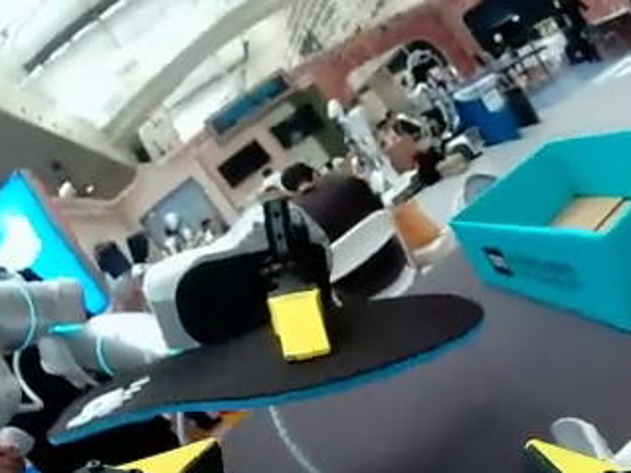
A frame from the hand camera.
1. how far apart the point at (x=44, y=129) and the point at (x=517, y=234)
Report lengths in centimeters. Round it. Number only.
779
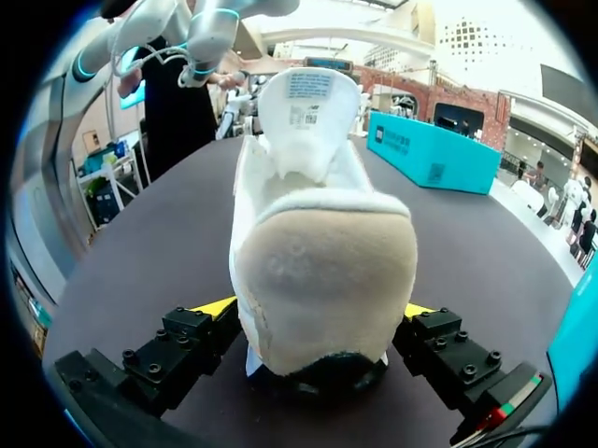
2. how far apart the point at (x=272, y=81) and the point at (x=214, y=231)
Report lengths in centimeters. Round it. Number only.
19
